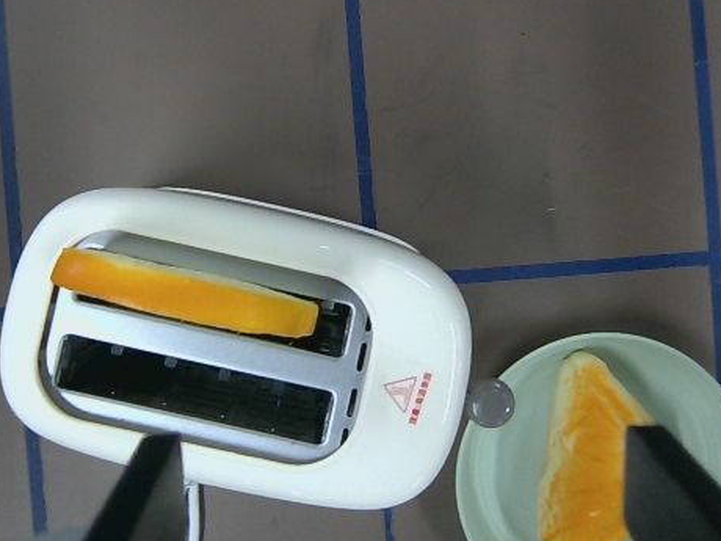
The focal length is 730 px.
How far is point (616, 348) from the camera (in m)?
0.494
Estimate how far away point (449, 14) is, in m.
0.504
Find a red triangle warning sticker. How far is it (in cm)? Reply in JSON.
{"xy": [402, 389], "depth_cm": 34.0}
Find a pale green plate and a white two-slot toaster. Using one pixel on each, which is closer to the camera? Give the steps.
Pale green plate: pixel (500, 463), depth ≈ 50.5 cm
White two-slot toaster: pixel (339, 416), depth ≈ 34.5 cm
Comparison: 34.5 < 50.5
Answer: white two-slot toaster
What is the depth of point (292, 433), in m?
0.349
